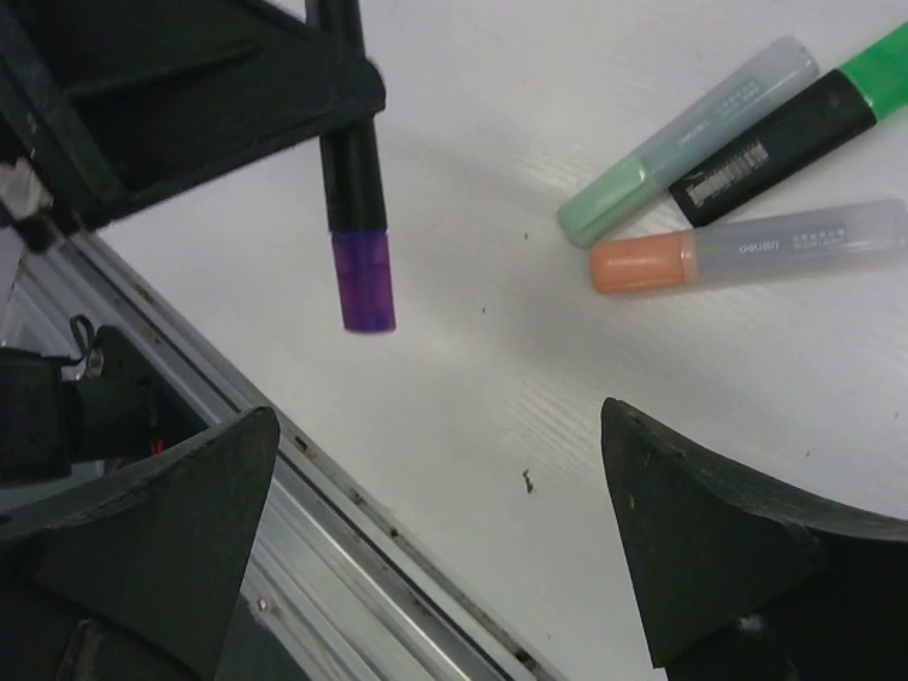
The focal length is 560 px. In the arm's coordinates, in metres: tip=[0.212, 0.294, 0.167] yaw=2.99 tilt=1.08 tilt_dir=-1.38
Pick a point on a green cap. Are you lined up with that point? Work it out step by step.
Green cap: pixel (877, 71)
Where the gripper would land, going straight down: (604, 409)
Gap right in the image ≈ 0.114 m
Gap up in the image ≈ 0.122 m
Image right, in the arm's axes = (cos(yaw), sin(yaw)) = (cos(2.99), sin(2.99)) = (-0.989, 0.151)
Image up, in the arm's axes = (-sin(yaw), cos(yaw)) = (-0.151, -0.989)
Move = gap right · image right + gap up · image up = 0.114 · (-0.989, 0.151) + 0.122 · (-0.151, -0.989) = (-0.131, -0.103) m
Goal = tip + move = (0.212, 0.294) + (-0.131, -0.103) = (0.081, 0.191) m
Distance to move = √((-0.131)² + (-0.103)²) = 0.167 m
Lined up (within 0.02 m)? 0.167 ≥ 0.02, so no
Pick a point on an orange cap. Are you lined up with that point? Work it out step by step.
Orange cap: pixel (660, 261)
Where the gripper would land, going straight down: (604, 409)
Gap right in the image ≈ 0.034 m
Gap up in the image ≈ 0.063 m
Image right, in the arm's axes = (cos(yaw), sin(yaw)) = (cos(2.99), sin(2.99)) = (-0.989, 0.151)
Image up, in the arm's axes = (-sin(yaw), cos(yaw)) = (-0.151, -0.989)
Move = gap right · image right + gap up · image up = 0.034 · (-0.989, 0.151) + 0.063 · (-0.151, -0.989) = (-0.043, -0.057) m
Goal = tip + move = (0.212, 0.294) + (-0.043, -0.057) = (0.169, 0.237) m
Distance to move = √((-0.043)² + (-0.057)²) = 0.071 m
Lined up (within 0.02 m)? 0.071 ≥ 0.02, so no
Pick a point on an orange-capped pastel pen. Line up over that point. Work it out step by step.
Orange-capped pastel pen: pixel (815, 240)
Where the gripper would land, going straight down: (604, 409)
Gap right in the image ≈ 0.090 m
Gap up in the image ≈ 0.063 m
Image right, in the arm's axes = (cos(yaw), sin(yaw)) = (cos(2.99), sin(2.99)) = (-0.989, 0.151)
Image up, in the arm's axes = (-sin(yaw), cos(yaw)) = (-0.151, -0.989)
Move = gap right · image right + gap up · image up = 0.090 · (-0.989, 0.151) + 0.063 · (-0.151, -0.989) = (-0.099, -0.049) m
Goal = tip + move = (0.212, 0.294) + (-0.099, -0.049) = (0.113, 0.245) m
Distance to move = √((-0.099)² + (-0.049)²) = 0.110 m
Lined up before moving (within 0.02 m)? 0.110 ≥ 0.02, so no
